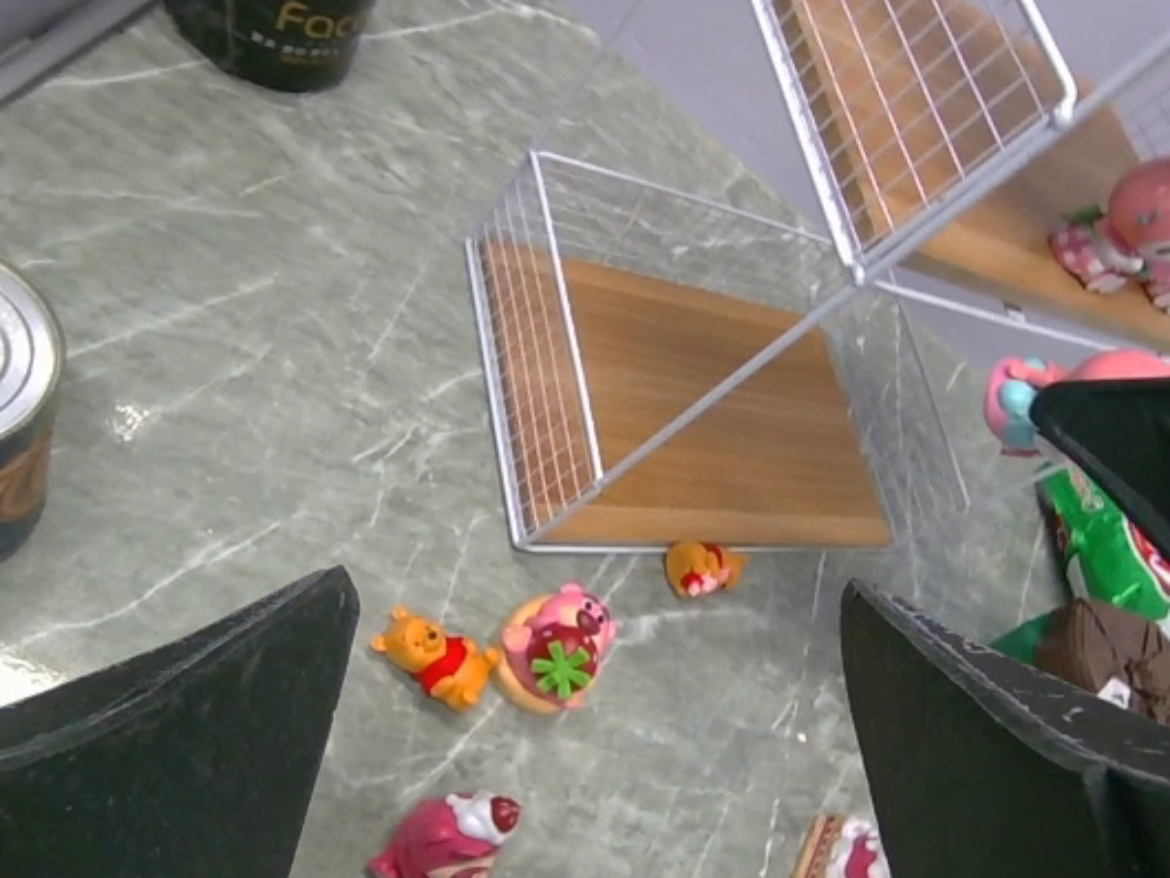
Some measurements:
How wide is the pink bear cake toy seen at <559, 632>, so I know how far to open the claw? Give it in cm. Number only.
4.8

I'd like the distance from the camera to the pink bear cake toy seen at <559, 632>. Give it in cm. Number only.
38.7

